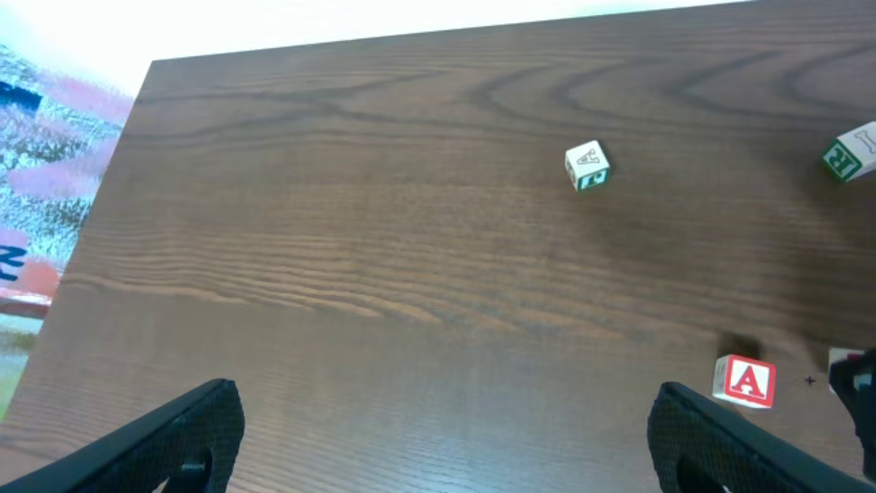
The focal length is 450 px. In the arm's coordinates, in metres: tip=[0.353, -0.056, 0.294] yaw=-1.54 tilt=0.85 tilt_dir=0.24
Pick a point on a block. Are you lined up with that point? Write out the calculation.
Block: pixel (743, 385)
Where the gripper would land if lowered vertically: (524, 414)
Gap right in the image: about 0.157 m
Gap up in the image: about 0.019 m
Image right, in the arm's axes = (cos(yaw), sin(yaw)) = (cos(-1.54), sin(-1.54)) = (0.031, -1.000)
Image up, in the arm's axes = (-sin(yaw), cos(yaw)) = (1.000, 0.031)
Move = gap right * image right + gap up * image up = 0.157 * (0.031, -1.000) + 0.019 * (1.000, 0.031) = (0.024, -0.156) m
Goal = tip + move = (0.353, -0.056) + (0.024, -0.156) = (0.377, -0.212) m
Length of the move = sqrt(0.024^2 + (-0.156)^2) = 0.158 m
Lined up (within 0.02 m)? 0.158 >= 0.02, so no
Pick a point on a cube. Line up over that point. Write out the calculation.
Cube: pixel (589, 166)
Where the gripper would land if lowered vertically: (524, 414)
Gap right in the image: about 0.072 m
Gap up in the image: about 0.208 m
Image right, in the arm's axes = (cos(yaw), sin(yaw)) = (cos(-1.54), sin(-1.54)) = (0.031, -1.000)
Image up, in the arm's axes = (-sin(yaw), cos(yaw)) = (1.000, 0.031)
Move = gap right * image right + gap up * image up = 0.072 * (0.031, -1.000) + 0.208 * (1.000, 0.031) = (0.210, -0.066) m
Goal = tip + move = (0.353, -0.056) + (0.210, -0.066) = (0.563, -0.122) m
Length of the move = sqrt(0.210^2 + (-0.066)^2) = 0.220 m
Already lined up (within 0.02 m)? 0.220 >= 0.02, so no
